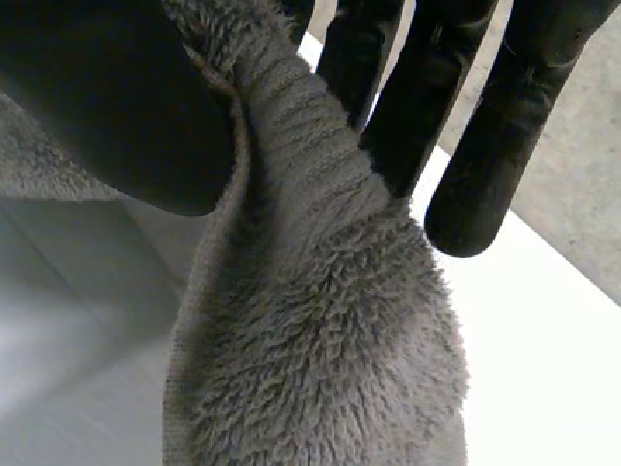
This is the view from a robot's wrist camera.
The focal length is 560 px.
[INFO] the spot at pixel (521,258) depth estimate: 22.8 inches
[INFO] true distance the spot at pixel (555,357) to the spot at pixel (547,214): 7.8 inches
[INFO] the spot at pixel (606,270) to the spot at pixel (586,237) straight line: 1.7 inches
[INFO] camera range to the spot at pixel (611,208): 23.9 inches
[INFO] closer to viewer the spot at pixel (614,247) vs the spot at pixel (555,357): the spot at pixel (555,357)
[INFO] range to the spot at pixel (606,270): 24.6 inches
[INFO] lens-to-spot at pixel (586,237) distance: 24.6 inches
